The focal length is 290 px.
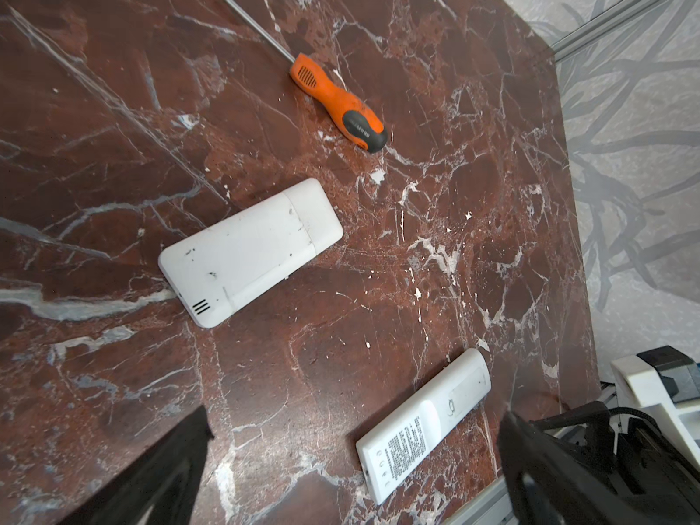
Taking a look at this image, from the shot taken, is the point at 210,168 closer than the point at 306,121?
Yes

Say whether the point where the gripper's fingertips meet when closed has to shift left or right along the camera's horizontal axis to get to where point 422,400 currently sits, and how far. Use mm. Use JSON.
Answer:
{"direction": "right", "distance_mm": 70}

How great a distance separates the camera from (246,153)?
229mm

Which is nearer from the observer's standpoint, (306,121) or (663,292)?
(306,121)

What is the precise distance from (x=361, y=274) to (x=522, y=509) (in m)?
0.207

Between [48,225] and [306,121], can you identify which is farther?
[306,121]

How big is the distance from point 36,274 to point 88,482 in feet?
0.351

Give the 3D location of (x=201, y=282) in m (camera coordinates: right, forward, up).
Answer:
(-0.091, 0.182, -0.012)

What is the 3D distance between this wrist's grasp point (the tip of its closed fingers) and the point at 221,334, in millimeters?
141

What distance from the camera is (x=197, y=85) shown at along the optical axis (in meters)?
0.213

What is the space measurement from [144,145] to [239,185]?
0.201 ft

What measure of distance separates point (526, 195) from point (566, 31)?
1.509ft

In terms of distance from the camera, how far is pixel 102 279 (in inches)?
6.73

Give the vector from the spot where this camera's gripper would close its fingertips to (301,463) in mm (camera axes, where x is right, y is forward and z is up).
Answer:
(-37, 131, -92)

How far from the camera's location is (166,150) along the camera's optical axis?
0.647ft

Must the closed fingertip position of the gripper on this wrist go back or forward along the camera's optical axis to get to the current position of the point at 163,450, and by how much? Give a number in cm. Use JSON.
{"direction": "back", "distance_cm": 1.7}

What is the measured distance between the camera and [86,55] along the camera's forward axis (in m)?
0.178

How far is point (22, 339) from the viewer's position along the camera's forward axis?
0.494 ft

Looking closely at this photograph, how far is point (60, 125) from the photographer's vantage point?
168 mm

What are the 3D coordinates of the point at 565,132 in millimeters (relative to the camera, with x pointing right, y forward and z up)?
(520, 710, 293)

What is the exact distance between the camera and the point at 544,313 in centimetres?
48.8

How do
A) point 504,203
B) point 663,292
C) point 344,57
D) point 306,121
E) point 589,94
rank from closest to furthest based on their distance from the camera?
point 306,121 → point 344,57 → point 504,203 → point 663,292 → point 589,94

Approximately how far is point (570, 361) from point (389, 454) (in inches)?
17.87

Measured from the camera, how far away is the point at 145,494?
0.069 meters

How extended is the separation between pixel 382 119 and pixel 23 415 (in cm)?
34.0

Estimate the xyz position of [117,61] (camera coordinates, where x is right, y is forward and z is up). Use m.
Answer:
(-0.147, 0.187, 0.119)

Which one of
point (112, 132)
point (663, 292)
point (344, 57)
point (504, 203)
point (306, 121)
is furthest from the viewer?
point (663, 292)
